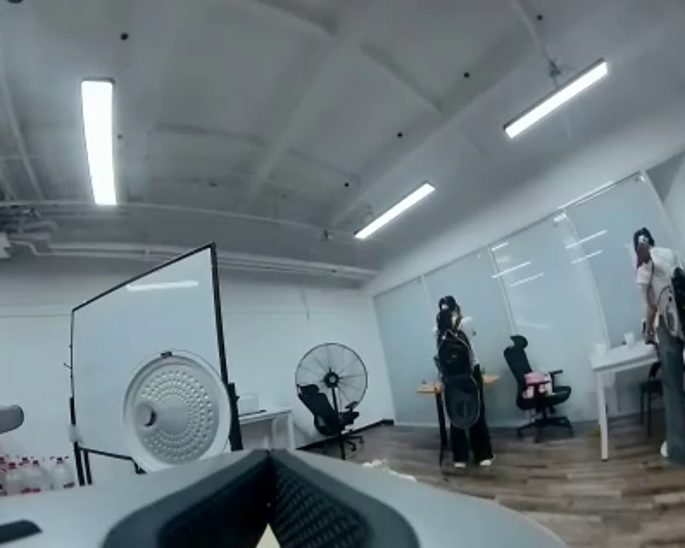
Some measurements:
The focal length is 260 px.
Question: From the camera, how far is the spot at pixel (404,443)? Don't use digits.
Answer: ten feet

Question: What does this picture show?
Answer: It shows a wide-angle view of an office-like room where two people stand by desks, with a whiteboard, a big fan and office chairs around them.

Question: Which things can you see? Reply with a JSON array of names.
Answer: ["whiteboard", "round white perforated object", "large black fan", "office chairs", "desks", "two people", "bottles", "ceiling lights", "frosted glass panels", "ceiling pipes", "wood-look floor"]

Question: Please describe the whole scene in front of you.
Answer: You are in a white-walled office or workroom with a wood-look floor, long ceiling lights and frosted glass panels along one side. Two people with dark hair stand at desks on the right, near black office chairs, while a large black fan and a whiteboard on a stand are further left. Close to you are a round white perforated object, some bottles at the left edge and dark textured gripper parts at the bottom.

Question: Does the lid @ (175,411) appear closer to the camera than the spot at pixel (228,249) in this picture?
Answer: yep

